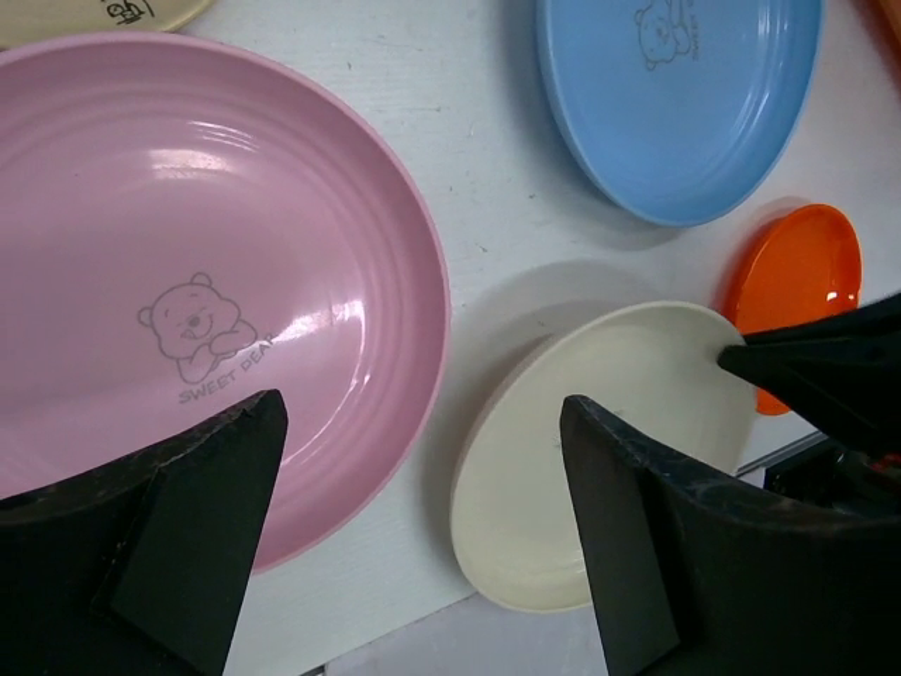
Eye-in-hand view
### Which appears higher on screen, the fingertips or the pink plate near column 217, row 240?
the pink plate near column 217, row 240

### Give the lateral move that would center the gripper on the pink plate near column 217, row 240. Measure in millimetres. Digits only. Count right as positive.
-81

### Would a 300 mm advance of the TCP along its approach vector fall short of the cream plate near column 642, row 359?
no

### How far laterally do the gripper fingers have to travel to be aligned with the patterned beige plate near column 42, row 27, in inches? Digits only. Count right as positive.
-4.5

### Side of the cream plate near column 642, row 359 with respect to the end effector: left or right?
right

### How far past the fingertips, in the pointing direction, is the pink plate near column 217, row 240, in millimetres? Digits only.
83

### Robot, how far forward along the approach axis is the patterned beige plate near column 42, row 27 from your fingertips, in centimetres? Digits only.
9.5

